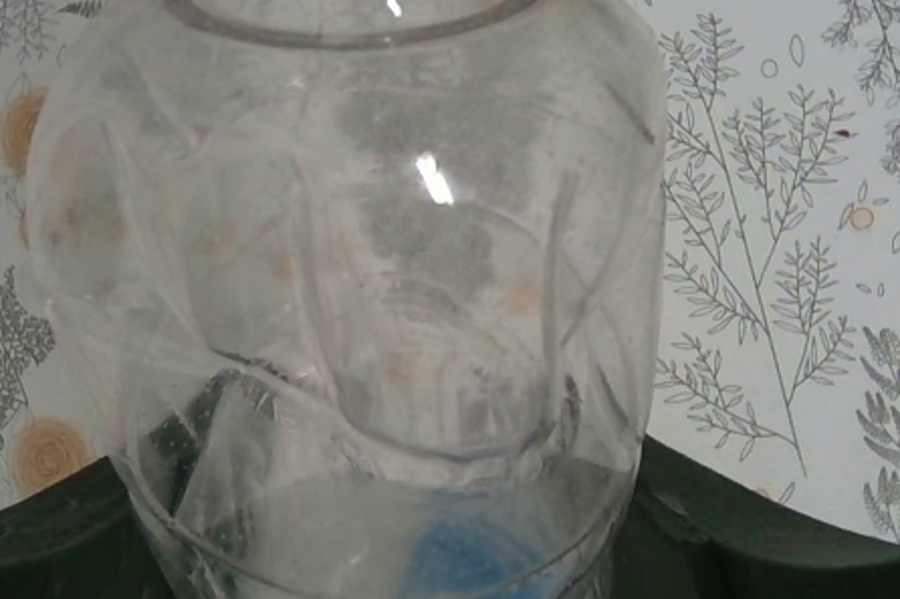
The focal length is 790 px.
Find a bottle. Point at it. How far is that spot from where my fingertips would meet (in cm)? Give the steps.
Where the fingertips would meet: pixel (406, 390), depth ≈ 14.9 cm
Bottle: pixel (348, 198), depth ≈ 32.0 cm
Ahead = object depth − fingertip depth = 32.0 − 14.9 = 17.1 cm
Right of the fingertips ≈ -2.2 cm
Down from the fingertips ≈ -5.6 cm
Total distance = √(ahead² + right² + down²) = √(17.1² + (-2.2)² + (-5.6)²) = 18.1 cm
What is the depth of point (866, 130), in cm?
27.7
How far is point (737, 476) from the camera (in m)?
0.285
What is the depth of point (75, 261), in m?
0.348
